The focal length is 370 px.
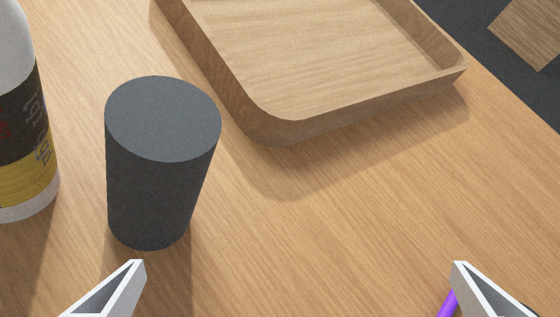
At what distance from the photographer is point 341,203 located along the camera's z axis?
0.820 ft

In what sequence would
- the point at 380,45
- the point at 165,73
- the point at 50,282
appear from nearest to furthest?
the point at 50,282, the point at 165,73, the point at 380,45

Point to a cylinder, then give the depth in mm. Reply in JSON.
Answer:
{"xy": [157, 158], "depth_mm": 128}

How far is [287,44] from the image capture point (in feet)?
1.073

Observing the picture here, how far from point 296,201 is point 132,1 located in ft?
0.666

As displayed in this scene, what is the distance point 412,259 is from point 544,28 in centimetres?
264.3

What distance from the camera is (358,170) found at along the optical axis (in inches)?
10.76

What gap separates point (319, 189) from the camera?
0.822ft

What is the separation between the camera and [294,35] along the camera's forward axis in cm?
33.9

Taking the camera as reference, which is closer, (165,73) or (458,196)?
(165,73)

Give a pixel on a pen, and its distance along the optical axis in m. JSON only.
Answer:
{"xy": [443, 316], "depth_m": 0.218}

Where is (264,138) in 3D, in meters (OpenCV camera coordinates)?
(-0.010, -0.013, 0.251)

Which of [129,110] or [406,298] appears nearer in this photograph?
[129,110]

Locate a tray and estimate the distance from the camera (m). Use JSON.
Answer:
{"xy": [310, 53], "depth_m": 0.331}

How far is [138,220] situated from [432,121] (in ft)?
0.906

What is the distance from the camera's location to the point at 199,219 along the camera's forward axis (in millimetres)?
209

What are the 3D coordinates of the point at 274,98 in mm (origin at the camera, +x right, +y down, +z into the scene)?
(-4, -45, 282)

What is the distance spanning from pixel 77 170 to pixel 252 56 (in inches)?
6.25

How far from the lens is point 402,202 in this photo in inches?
10.63

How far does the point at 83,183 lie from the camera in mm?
199
